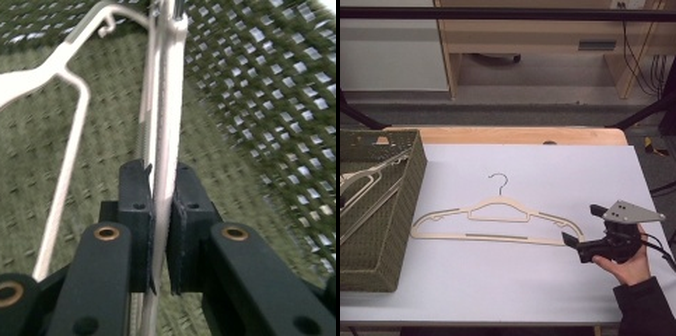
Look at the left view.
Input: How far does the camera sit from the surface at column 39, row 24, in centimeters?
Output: ~25.0cm.
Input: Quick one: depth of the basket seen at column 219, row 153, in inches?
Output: ~10.0in.
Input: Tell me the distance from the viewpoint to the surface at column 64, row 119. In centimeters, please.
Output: ~23.2cm.
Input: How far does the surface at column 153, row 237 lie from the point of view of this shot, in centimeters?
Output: ~8.7cm.
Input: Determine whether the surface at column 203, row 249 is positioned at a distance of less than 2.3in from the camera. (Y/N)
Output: N.
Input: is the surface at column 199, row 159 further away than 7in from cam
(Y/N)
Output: Y.
